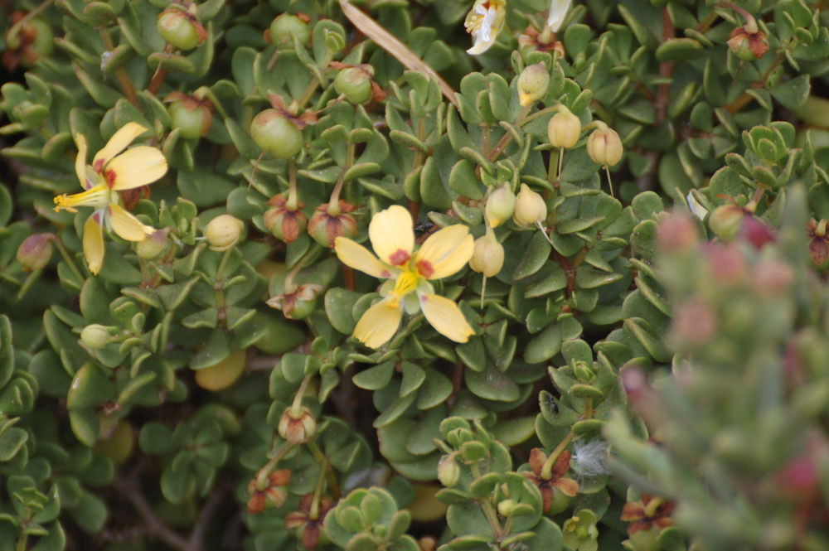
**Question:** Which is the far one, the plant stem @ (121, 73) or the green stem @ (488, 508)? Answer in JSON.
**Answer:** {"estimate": "plant stem"}

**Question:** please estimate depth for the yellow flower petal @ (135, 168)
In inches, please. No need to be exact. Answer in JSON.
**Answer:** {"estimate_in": 9}

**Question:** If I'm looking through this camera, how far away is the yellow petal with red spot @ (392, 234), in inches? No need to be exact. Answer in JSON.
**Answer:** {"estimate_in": 8}

